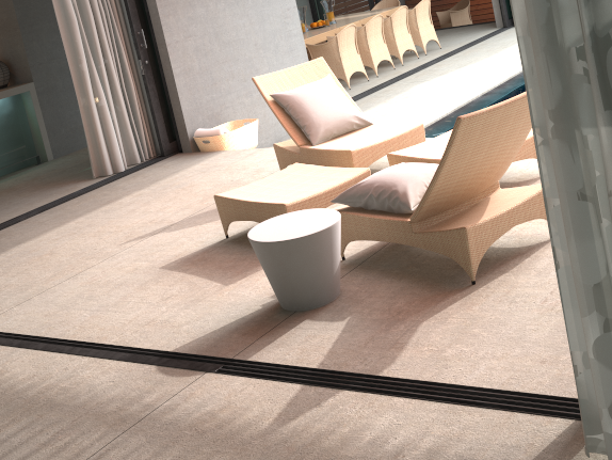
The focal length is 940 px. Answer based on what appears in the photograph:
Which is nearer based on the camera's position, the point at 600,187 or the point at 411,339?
the point at 600,187

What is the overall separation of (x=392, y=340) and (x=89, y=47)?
18.4 ft

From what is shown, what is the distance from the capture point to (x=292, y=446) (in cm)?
346

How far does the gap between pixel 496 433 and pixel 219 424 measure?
1.09m

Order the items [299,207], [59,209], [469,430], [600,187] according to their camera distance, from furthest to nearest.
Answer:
[59,209] > [299,207] > [469,430] > [600,187]

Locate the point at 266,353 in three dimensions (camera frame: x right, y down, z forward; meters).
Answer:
(-0.18, 0.54, 4.32)

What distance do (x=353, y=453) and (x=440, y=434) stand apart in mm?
302

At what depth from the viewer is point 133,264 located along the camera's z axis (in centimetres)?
610

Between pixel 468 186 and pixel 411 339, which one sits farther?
pixel 468 186

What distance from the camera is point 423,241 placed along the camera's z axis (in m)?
4.69

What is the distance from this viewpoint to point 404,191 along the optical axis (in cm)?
484

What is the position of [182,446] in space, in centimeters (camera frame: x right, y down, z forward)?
(-45, 79, 364)

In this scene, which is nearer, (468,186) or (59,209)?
(468,186)

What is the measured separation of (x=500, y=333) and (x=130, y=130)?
5885 millimetres

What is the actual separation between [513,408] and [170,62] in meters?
6.46

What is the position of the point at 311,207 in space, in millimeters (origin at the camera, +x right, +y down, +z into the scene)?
(35, -136, 5662)

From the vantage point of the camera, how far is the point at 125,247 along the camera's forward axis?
6.53 meters

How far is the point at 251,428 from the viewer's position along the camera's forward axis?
3.65m

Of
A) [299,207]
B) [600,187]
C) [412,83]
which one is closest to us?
[600,187]

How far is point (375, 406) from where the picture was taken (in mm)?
3603

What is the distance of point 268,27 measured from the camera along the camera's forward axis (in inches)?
403

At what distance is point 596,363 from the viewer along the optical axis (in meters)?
2.72

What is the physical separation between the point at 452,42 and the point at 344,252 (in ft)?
34.7
